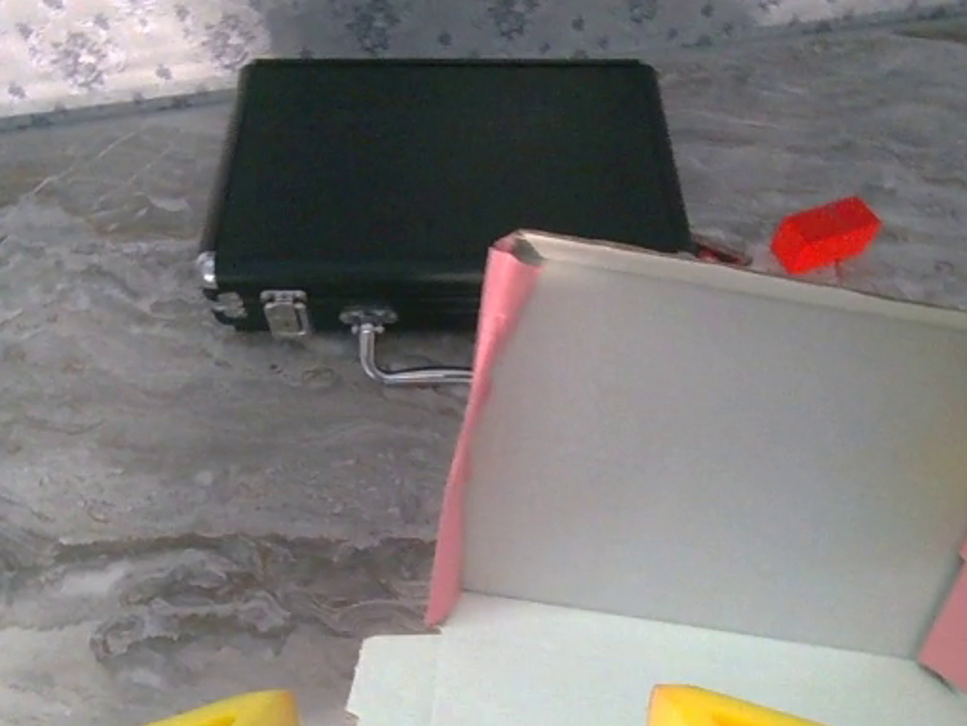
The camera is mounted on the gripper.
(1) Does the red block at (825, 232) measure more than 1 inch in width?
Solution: yes
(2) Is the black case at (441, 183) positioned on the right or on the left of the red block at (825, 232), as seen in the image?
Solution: left
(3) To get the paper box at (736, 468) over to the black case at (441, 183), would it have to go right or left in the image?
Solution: left
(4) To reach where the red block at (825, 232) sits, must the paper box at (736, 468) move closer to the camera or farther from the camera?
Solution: farther
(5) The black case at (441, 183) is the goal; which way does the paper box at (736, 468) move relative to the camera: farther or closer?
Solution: farther
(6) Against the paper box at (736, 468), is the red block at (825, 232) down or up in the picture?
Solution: up
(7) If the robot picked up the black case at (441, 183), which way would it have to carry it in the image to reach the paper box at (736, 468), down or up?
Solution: down
